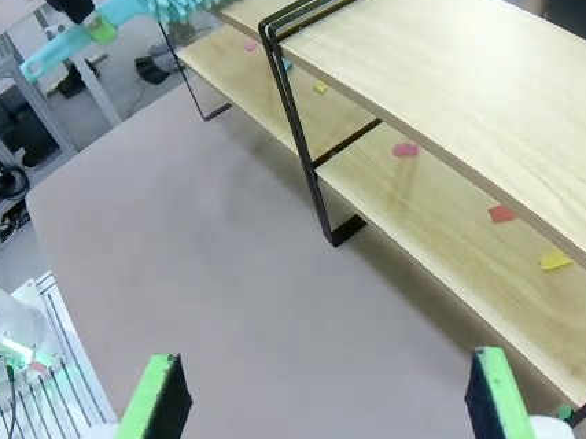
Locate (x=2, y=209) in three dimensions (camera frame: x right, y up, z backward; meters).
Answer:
(-1.451, 0.065, -2.182)

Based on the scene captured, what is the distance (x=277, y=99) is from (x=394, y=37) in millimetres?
290

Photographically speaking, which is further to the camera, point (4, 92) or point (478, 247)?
point (4, 92)

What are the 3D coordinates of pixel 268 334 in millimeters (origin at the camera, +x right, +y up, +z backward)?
(-34, -153, -651)

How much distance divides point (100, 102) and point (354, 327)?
1975mm

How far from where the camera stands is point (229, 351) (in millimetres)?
648

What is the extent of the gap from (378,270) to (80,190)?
0.61 m

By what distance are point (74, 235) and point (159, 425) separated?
0.83 meters

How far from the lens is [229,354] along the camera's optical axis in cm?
64.6

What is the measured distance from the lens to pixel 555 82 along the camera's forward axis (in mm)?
348

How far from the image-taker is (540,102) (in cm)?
33.8

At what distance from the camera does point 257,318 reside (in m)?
0.67

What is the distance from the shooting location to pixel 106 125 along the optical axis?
2.63 meters

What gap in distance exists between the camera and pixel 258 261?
726mm

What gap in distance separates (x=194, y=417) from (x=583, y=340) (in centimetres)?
47.4

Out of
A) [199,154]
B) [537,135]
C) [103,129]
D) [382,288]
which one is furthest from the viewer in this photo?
[103,129]

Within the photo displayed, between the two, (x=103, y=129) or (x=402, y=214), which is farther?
(x=103, y=129)

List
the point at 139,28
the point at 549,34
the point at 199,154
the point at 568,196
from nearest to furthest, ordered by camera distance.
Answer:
1. the point at 568,196
2. the point at 549,34
3. the point at 199,154
4. the point at 139,28

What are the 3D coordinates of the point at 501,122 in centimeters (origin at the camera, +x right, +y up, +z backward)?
(15.0, 7.1, -33.3)

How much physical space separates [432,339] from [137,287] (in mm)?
450

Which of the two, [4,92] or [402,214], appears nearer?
[402,214]

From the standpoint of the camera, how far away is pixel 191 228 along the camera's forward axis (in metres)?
0.80

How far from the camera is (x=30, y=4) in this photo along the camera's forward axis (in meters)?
1.79
